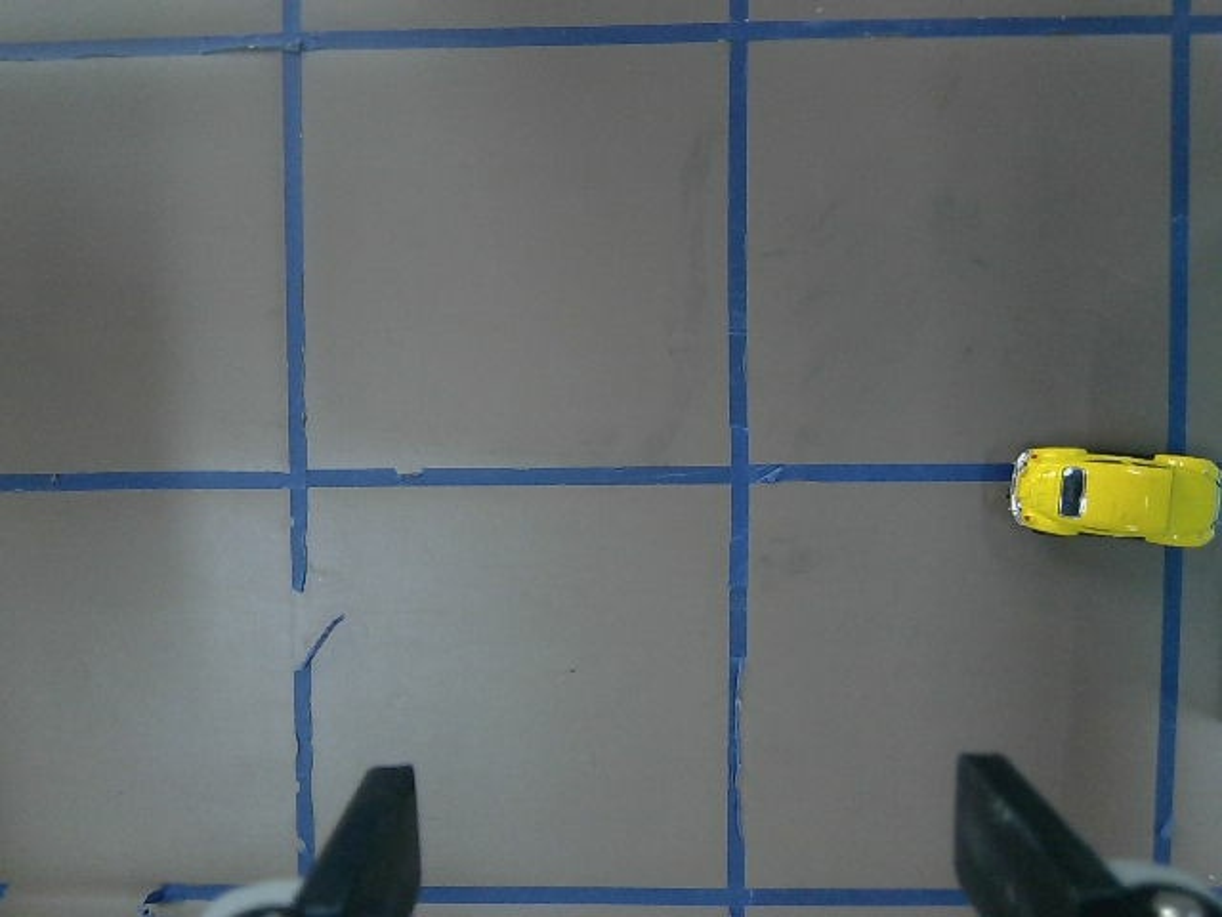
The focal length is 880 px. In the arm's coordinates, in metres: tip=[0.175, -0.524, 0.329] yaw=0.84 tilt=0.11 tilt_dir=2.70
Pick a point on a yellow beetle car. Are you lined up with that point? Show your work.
Yellow beetle car: at (1066, 491)
Going straight down, the gripper lands at: (658, 568)
Error right in the picture ≈ 0.210 m
Error up in the picture ≈ 0.040 m
Picture right, in the arm's axes = (cos(yaw), sin(yaw)) = (cos(0.84), sin(0.84)) = (0.667, 0.745)
Picture up, in the arm's axes = (-sin(yaw), cos(yaw)) = (-0.745, 0.667)
Move = error right * picture right + error up * picture up = 0.210 * (0.667, 0.745) + 0.040 * (-0.745, 0.667) = (0.110, 0.183) m
Target = tip + move = (0.175, -0.524) + (0.110, 0.183) = (0.285, -0.341) m
Distance to move = sqrt(0.110^2 + 0.183^2) = 0.214 m
Lined up (within 0.02 m)? 0.214 >= 0.02, so no
